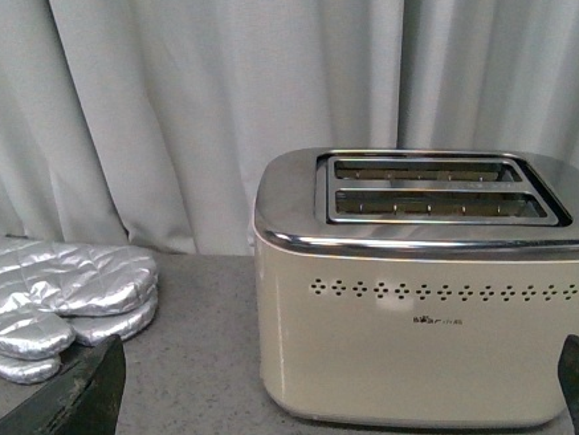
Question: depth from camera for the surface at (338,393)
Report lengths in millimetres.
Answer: Close to 393 mm.

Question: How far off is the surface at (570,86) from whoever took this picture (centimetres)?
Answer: Roughly 53.1 cm.

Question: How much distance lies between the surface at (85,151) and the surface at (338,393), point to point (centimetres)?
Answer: Looks like 37.9 cm.

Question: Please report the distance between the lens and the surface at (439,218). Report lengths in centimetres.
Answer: Around 34.4 cm.

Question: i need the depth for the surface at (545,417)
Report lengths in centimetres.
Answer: Estimated at 39.6 cm.

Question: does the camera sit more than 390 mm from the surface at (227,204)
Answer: Yep

